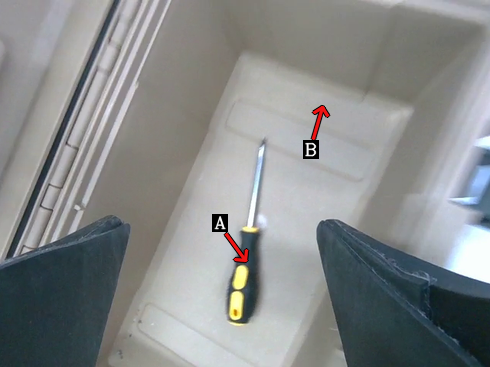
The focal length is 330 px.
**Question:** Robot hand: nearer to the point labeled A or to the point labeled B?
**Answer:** The point labeled A.

